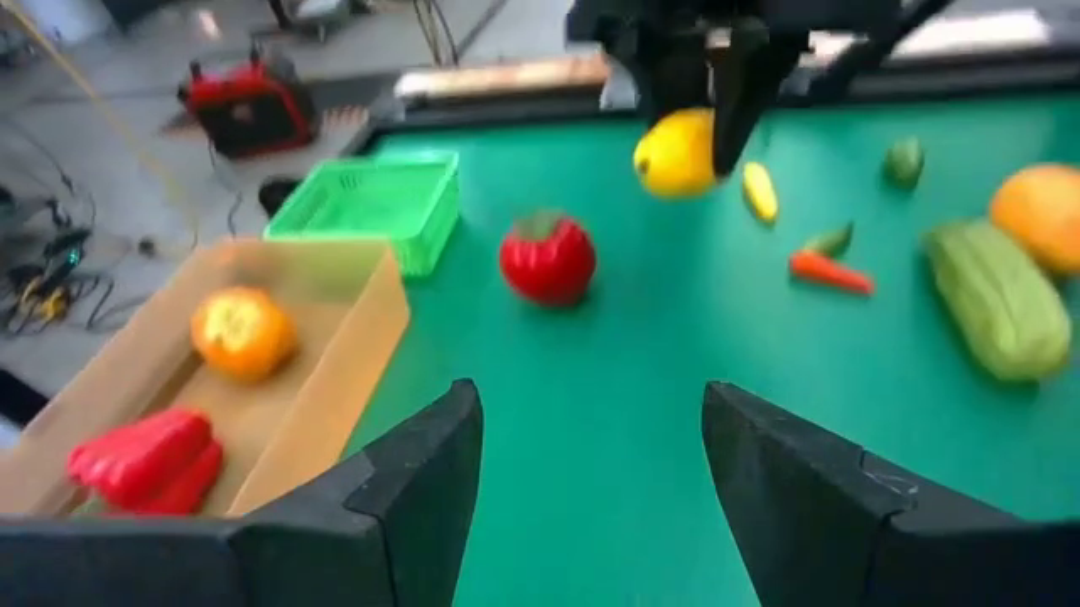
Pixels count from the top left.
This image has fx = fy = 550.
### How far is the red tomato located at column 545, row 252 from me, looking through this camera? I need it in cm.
37.7 centimeters

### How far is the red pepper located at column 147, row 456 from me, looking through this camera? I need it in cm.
31.9 centimeters

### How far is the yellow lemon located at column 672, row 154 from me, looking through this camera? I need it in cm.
30.2 centimeters

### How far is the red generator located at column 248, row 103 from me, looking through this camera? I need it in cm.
247.3 centimeters

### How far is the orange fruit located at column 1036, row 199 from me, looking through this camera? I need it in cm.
33.2 centimeters

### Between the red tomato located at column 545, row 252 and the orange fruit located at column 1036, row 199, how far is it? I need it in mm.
306 millimeters

